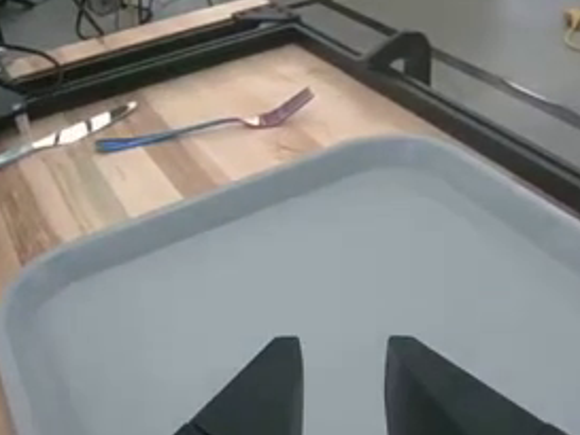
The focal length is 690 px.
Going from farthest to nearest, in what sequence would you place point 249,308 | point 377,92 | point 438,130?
point 377,92 → point 438,130 → point 249,308

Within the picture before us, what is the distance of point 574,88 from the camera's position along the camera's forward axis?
8.567 feet

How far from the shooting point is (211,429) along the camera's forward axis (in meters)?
0.072

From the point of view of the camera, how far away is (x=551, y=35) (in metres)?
3.020

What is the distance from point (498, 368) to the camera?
379 millimetres

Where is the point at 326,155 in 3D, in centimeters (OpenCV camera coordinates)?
(2.8, -4.7, 54.0)

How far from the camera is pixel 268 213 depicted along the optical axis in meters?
0.514

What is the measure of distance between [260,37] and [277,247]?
37.1cm

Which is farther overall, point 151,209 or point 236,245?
point 151,209

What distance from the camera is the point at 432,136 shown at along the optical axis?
1.958 feet

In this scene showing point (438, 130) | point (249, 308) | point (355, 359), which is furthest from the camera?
point (438, 130)

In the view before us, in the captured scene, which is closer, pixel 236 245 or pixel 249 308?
pixel 249 308

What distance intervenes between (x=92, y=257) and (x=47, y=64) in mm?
363

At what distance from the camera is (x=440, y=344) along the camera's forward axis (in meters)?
0.395

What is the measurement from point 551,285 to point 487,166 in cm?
11.4

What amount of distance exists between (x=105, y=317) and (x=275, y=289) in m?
0.110

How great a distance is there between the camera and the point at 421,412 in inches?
3.35

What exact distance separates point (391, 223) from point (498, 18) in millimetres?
3001

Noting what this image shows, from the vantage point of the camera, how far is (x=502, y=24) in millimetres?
3143

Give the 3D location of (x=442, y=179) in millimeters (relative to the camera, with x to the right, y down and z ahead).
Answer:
(116, -29, 531)

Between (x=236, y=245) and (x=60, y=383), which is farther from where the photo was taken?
(x=236, y=245)

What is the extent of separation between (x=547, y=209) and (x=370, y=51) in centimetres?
28.5

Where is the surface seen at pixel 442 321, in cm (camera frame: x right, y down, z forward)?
(9.1, 6.2, 41.1)
